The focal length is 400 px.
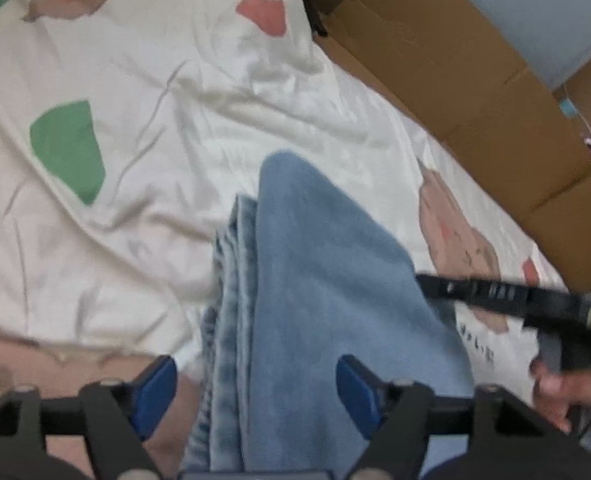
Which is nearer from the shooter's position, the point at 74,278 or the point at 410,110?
the point at 74,278

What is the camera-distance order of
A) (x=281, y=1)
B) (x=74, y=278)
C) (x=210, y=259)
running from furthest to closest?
1. (x=281, y=1)
2. (x=210, y=259)
3. (x=74, y=278)

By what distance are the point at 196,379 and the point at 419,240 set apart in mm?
281

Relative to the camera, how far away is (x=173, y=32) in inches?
11.98

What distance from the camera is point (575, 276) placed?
2.087 feet

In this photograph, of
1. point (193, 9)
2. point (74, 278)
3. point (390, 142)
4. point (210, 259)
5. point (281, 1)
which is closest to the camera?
point (74, 278)

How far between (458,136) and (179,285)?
565 mm

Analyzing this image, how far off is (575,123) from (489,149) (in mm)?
234

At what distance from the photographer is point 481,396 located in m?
0.086

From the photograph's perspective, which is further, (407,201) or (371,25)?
(371,25)

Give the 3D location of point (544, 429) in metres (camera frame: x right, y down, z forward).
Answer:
(0.056, 0.040, 0.067)

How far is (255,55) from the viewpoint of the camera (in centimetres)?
35.3

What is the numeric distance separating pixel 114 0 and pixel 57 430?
350 mm

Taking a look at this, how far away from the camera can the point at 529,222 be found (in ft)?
2.081

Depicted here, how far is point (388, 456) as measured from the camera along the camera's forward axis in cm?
6.4

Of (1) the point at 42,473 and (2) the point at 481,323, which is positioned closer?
(1) the point at 42,473

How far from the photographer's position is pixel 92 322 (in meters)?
0.179

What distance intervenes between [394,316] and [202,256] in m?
0.124

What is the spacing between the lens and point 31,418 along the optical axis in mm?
67

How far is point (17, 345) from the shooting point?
0.151 m

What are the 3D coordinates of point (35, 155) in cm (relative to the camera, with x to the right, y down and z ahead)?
(-14.9, -5.2, 19.0)

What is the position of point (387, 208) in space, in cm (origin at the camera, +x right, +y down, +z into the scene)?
(9.2, -3.2, 39.2)

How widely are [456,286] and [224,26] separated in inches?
11.93
